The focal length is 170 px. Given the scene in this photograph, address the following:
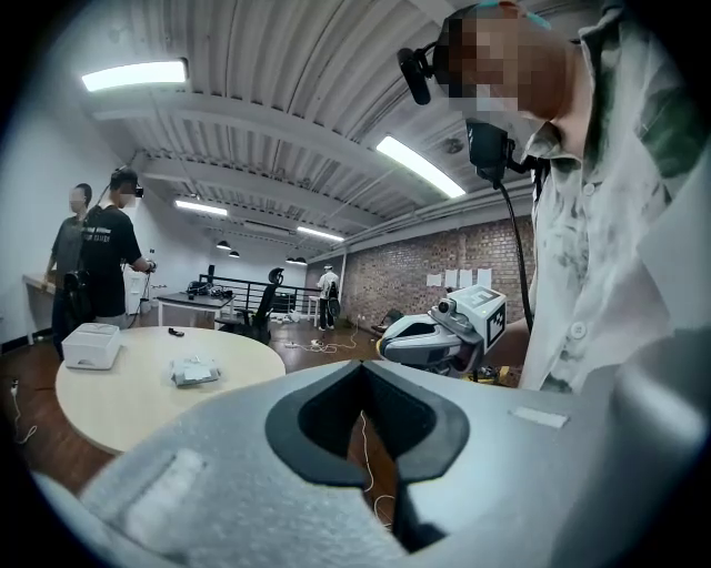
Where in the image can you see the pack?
(194, 373)

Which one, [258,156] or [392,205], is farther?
[392,205]

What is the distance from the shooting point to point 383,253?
4230mm

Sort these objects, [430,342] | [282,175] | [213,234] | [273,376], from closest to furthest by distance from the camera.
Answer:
[430,342]
[273,376]
[282,175]
[213,234]

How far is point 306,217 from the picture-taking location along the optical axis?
15.050 ft

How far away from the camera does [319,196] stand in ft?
10.521

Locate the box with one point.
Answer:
[90, 345]

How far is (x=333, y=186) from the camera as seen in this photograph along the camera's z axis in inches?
115.75

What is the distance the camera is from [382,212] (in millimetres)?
3795

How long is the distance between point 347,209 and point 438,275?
238.7cm

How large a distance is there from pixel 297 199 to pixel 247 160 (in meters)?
1.148

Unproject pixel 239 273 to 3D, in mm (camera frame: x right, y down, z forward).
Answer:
(-3961, -280, 5006)

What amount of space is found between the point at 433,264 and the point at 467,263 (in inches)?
25.31

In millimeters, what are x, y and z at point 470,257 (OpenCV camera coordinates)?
(1790, -375, 2330)

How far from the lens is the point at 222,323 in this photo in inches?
50.45

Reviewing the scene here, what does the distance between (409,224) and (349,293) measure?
3.004 m

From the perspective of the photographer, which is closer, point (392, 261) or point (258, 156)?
point (258, 156)

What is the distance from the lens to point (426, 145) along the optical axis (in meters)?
1.669

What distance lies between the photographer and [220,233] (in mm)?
4673
